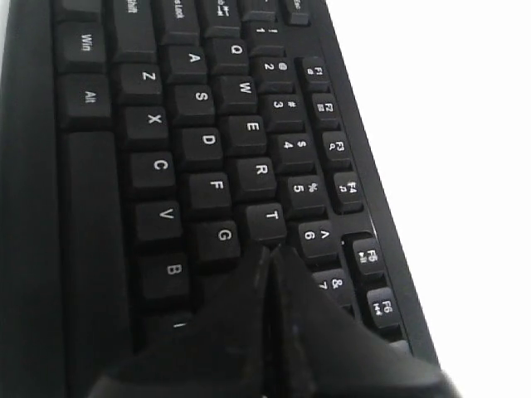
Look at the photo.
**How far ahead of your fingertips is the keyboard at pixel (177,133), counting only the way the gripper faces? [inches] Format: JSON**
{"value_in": 1.9}

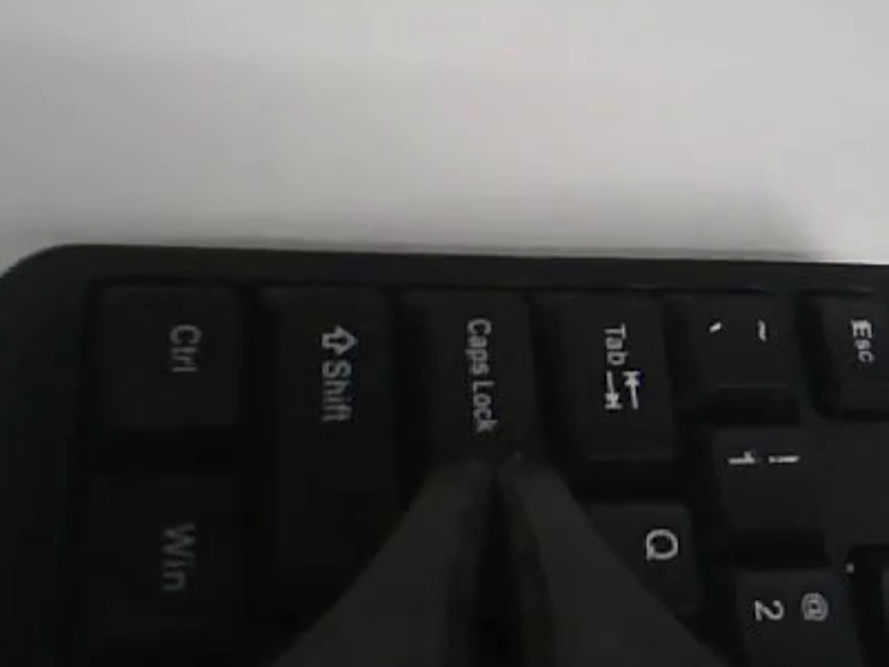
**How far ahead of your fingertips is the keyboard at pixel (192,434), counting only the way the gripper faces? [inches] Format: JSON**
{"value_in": 0.6}

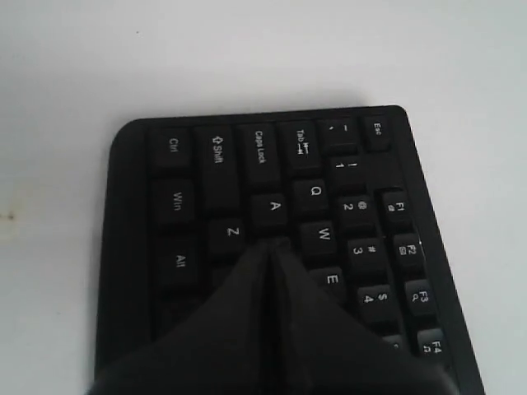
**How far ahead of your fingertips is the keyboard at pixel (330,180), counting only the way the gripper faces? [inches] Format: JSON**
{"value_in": 2.6}

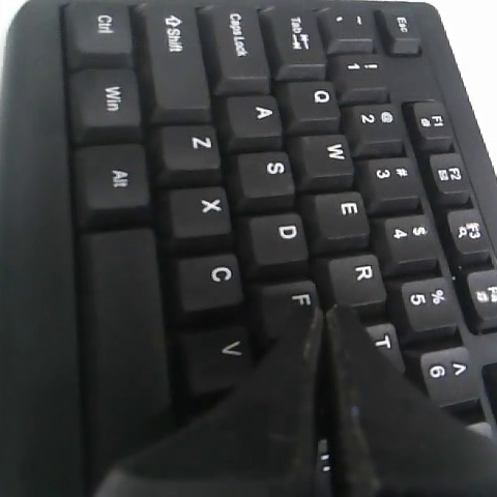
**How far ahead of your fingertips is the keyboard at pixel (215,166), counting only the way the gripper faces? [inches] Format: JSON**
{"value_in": 1.3}

